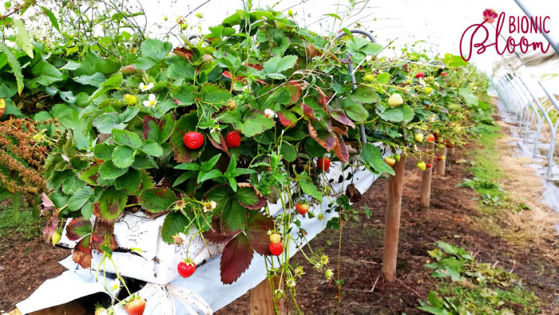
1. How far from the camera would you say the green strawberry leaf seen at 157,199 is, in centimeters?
From the viewpoint of this photo, the green strawberry leaf seen at 157,199 is 83.8cm away.
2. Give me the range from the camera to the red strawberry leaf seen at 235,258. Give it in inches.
The distance from the camera to the red strawberry leaf seen at 235,258 is 34.9in.
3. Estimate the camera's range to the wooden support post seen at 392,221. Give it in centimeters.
The wooden support post seen at 392,221 lies at roughly 265.4cm from the camera.
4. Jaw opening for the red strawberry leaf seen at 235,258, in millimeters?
The real-world width of the red strawberry leaf seen at 235,258 is close to 53mm.
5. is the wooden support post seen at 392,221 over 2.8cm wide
Yes
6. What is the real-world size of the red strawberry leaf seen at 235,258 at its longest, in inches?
Based on the photo, the length of the red strawberry leaf seen at 235,258 is estimated at 3.5in.
